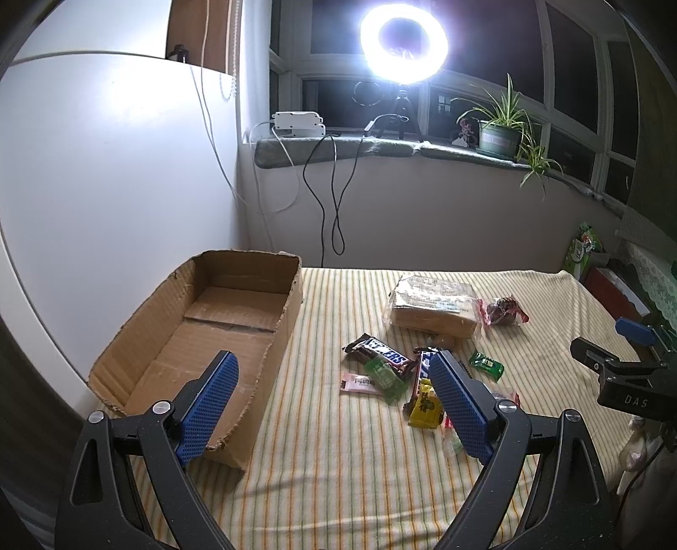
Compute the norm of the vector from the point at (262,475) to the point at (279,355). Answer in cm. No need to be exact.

About 12 centimeters.

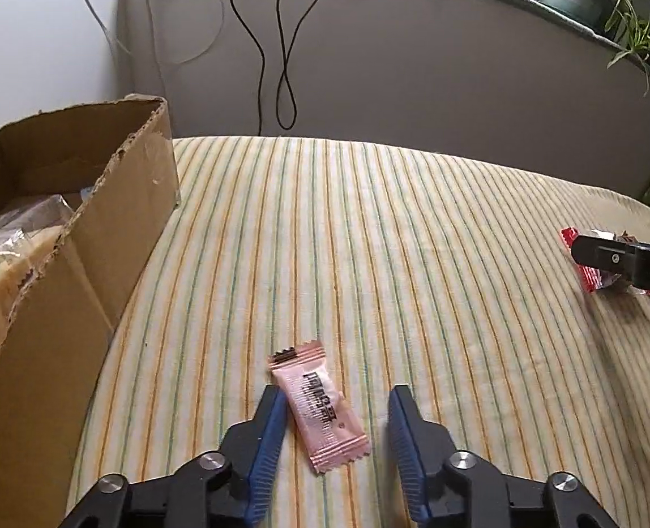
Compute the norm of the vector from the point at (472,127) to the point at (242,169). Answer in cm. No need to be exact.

About 50 centimeters.

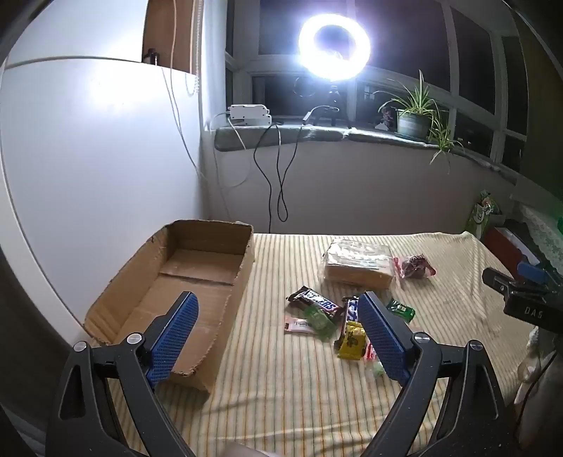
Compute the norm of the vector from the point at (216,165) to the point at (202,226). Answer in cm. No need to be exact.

About 40 centimeters.

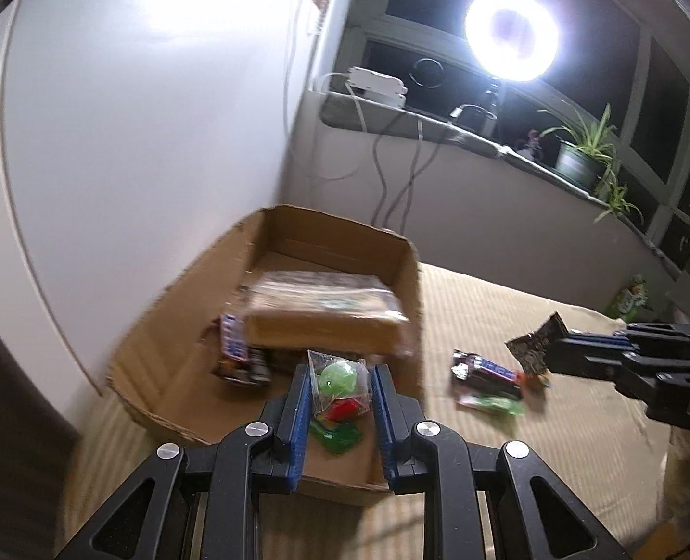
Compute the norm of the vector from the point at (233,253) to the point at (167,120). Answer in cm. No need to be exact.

About 14 centimeters.

